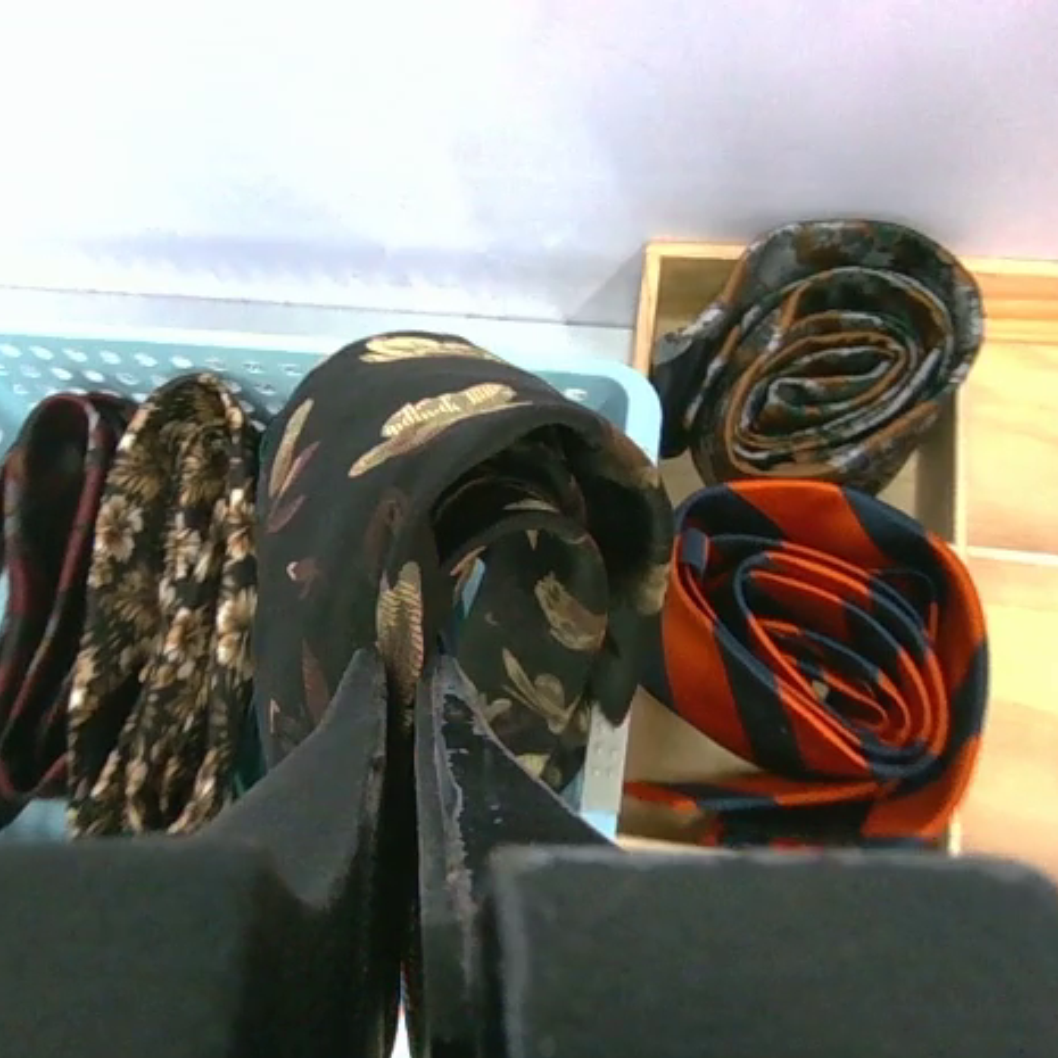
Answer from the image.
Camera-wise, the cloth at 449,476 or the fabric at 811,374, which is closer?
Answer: the cloth
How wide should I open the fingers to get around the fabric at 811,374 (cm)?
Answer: 10.2 centimeters
